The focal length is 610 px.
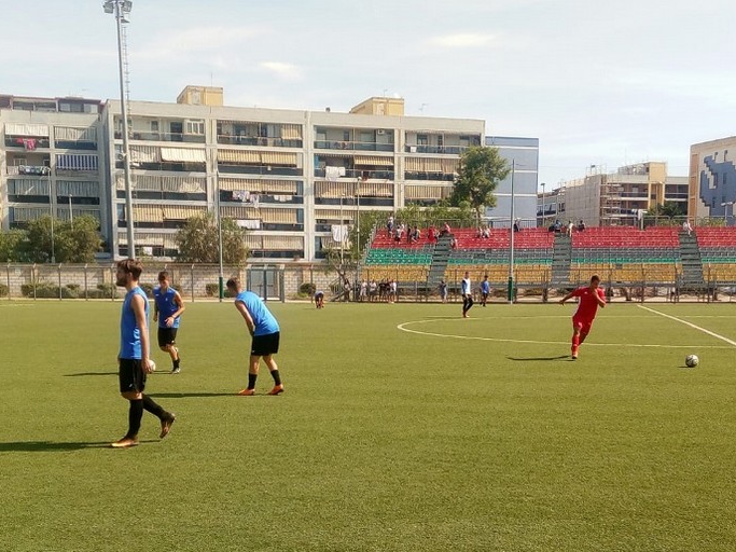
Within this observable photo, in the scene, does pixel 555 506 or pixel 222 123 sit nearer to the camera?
pixel 555 506

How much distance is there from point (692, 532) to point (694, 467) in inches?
63.2

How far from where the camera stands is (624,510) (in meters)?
4.99

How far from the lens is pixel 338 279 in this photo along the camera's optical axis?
148 feet

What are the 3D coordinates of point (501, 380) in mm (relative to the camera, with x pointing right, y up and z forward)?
(2343, -1822, 10638)

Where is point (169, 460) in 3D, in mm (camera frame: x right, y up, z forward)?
(-2067, -1926, 6368)

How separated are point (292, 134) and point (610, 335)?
58.7m

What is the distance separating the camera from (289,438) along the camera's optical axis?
23.4 ft

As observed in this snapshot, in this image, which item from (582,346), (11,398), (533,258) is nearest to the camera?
(11,398)

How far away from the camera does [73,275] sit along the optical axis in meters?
44.5

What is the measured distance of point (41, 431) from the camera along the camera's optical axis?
7.45 metres

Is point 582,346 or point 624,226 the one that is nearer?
point 582,346

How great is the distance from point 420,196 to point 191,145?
2707cm

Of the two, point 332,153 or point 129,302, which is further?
point 332,153

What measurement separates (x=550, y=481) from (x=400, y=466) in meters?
1.45

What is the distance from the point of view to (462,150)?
2908 inches

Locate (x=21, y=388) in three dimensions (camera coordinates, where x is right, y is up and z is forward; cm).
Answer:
(-567, -184, 1001)

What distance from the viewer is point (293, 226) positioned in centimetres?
7079

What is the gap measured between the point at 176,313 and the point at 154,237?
193 ft

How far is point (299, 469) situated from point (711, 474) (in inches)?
156

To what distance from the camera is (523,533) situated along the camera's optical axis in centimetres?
460

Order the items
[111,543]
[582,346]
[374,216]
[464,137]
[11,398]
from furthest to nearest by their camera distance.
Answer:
[464,137] > [374,216] > [582,346] > [11,398] > [111,543]

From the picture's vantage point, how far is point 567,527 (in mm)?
4678
